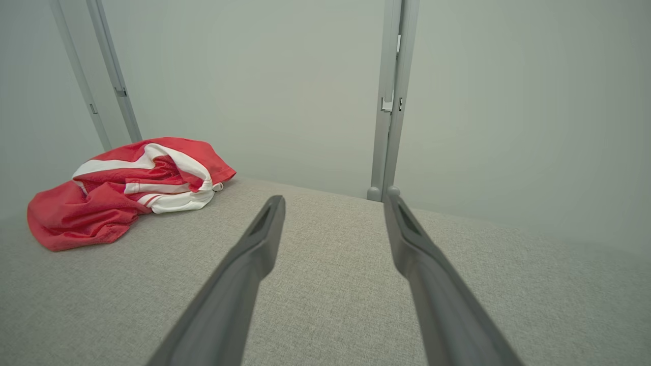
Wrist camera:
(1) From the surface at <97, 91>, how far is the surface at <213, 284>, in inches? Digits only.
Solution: 45.4
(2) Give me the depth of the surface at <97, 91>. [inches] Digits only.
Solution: 33.4
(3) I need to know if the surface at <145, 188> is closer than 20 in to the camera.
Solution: Yes.
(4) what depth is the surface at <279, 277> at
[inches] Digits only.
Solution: 10.8
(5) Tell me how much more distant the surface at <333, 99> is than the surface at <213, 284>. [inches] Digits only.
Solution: 24.1
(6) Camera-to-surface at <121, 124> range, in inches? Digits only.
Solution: 36.8
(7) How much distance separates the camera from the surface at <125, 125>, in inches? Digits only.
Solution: 37.4
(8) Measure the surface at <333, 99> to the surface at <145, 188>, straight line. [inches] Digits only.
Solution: 19.0
